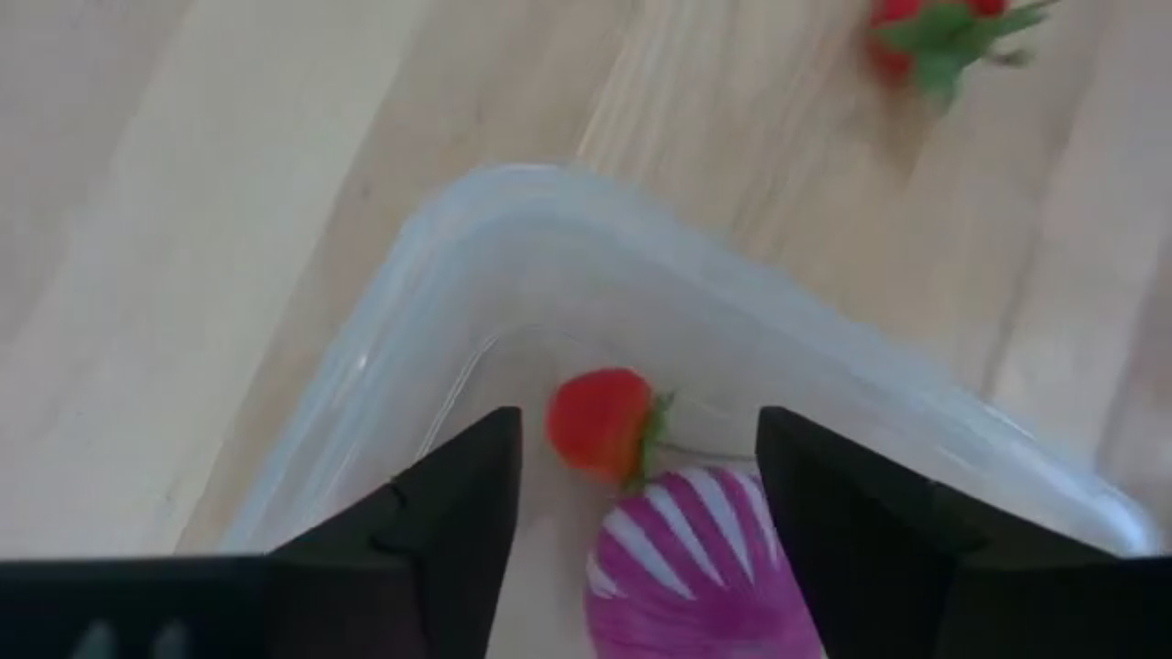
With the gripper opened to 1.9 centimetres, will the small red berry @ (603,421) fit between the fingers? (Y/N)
N
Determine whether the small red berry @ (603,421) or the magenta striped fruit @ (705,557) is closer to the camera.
the magenta striped fruit
